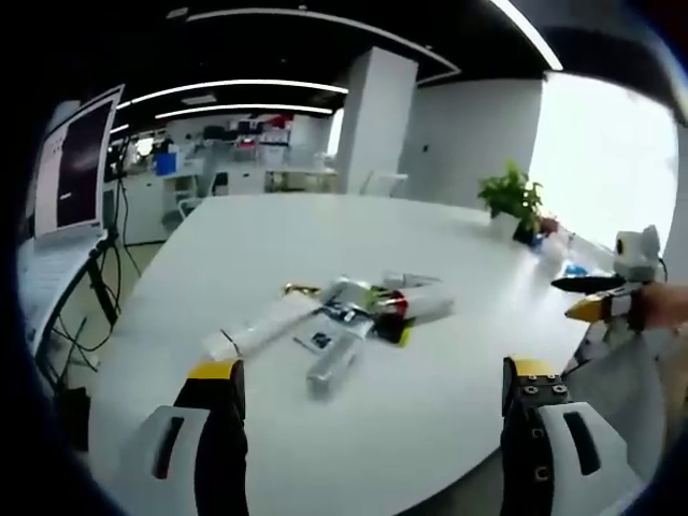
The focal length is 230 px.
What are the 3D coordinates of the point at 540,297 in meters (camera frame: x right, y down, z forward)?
(0.489, 0.092, 0.499)

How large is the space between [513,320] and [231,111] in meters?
6.933

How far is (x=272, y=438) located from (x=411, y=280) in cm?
34.6

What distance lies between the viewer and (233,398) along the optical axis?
0.232ft

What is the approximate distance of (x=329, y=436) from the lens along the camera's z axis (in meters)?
0.174

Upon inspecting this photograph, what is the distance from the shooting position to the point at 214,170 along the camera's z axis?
154.4 cm

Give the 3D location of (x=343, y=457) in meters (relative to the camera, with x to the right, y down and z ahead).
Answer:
(-0.022, 0.181, 0.155)

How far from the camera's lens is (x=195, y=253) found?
1.387ft

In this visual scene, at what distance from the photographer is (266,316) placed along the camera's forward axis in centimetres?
28.1

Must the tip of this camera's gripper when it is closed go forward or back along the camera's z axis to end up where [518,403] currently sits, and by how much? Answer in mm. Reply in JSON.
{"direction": "back", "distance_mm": 61}

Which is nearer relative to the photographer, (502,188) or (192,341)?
(192,341)

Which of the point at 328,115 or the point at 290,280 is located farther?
the point at 328,115

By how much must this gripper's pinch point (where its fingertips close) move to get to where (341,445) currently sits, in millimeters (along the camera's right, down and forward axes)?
(-22, 124, 43)

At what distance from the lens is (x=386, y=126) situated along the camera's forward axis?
2.487 meters

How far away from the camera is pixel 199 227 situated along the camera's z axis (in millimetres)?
555

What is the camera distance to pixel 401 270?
1.675ft

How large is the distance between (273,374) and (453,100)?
11.686 ft

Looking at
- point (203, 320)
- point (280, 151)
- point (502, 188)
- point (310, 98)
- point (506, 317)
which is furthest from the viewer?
point (310, 98)

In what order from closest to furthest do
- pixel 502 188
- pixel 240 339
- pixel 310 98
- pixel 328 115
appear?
pixel 240 339 < pixel 502 188 < pixel 310 98 < pixel 328 115

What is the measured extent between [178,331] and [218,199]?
0.845 metres

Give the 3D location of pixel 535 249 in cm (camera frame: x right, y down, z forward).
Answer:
(88.4, -7.6, 94.6)

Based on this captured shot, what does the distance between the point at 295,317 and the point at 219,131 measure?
561.8cm

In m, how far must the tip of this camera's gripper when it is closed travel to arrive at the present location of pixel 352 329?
0.165

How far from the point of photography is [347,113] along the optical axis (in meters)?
2.516

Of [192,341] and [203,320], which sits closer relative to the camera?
[192,341]

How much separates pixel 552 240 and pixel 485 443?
80.2 cm

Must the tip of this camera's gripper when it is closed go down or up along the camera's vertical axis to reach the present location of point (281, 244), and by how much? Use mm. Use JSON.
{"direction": "up", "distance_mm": 99}
